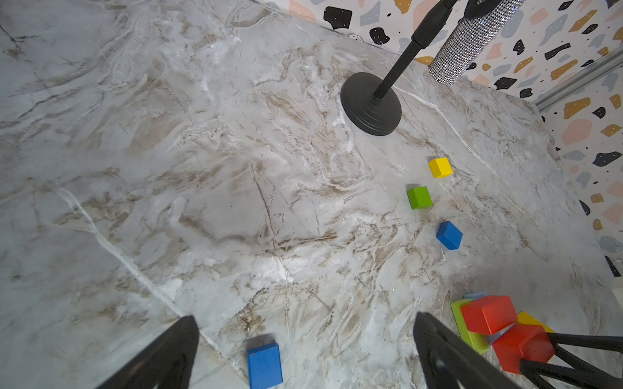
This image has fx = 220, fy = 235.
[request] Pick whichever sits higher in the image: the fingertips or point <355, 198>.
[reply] point <355, 198>
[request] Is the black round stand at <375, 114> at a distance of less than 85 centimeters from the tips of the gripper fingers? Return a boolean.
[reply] true
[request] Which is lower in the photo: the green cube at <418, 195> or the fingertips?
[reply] the fingertips
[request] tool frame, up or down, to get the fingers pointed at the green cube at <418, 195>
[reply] down
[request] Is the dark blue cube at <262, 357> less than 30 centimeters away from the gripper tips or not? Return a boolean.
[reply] true
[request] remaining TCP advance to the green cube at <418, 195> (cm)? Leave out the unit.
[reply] 24.5
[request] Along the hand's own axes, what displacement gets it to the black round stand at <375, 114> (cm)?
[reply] 11.6 to the right / 5.0 up / 32.3 forward
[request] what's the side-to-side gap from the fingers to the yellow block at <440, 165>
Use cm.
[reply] 23.3 to the right
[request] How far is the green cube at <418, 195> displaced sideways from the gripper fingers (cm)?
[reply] 17.5 to the right
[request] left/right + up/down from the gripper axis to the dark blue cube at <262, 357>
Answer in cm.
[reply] 4.1 to the left / 12.5 down
